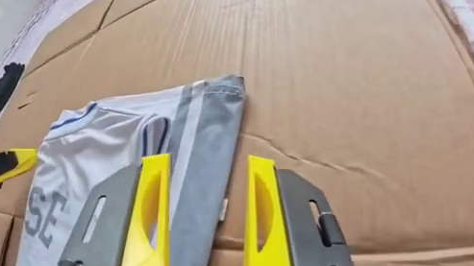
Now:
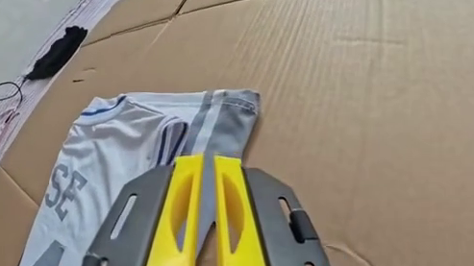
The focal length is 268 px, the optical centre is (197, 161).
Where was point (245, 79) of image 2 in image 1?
[156, 58]
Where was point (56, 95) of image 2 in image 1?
[5, 127]
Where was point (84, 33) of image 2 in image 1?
[21, 67]
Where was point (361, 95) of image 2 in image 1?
[239, 40]
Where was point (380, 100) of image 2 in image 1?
[253, 38]
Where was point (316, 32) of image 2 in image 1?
[205, 10]
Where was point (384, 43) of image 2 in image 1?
[255, 1]
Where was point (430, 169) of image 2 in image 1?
[295, 68]
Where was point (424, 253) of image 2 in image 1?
[303, 121]
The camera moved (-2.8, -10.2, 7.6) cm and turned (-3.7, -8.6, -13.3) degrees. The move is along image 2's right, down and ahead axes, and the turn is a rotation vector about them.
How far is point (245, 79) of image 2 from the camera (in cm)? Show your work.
Match in image 1: (156, 58)
Lens distortion: too large to triangulate
Estimated depth ≈ 38.2 cm
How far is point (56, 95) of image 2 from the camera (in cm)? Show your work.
Match in image 1: (5, 127)
Lens distortion: too large to triangulate
Estimated depth ≈ 85.0 cm
